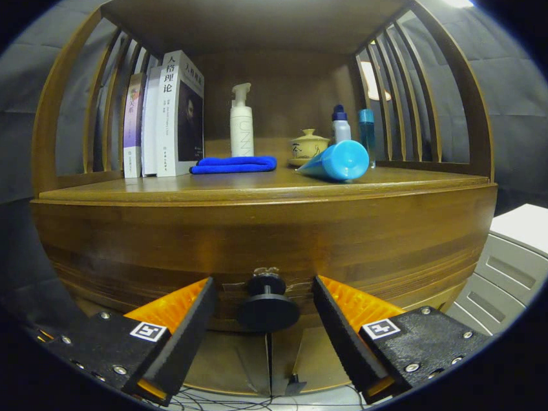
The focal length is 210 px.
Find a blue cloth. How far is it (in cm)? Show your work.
Pixel: (237, 164)
Edge pixels: (194, 166), (276, 163)
Size in the image = √((276 − 194)² + (166 − 163)²) = 82 px
True size ≈ 13.4 cm
Distance = focal length × true size / size in the image = 210 × 13.4 / 82 = 34.3 cm
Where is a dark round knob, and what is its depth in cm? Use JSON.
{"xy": [269, 311], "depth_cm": 10.9}
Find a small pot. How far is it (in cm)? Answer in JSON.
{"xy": [309, 145], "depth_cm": 35.8}
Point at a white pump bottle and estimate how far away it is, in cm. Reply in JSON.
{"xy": [240, 110], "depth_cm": 36.3}
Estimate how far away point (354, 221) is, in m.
0.13
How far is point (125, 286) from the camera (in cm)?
14.4
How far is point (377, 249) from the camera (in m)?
0.14
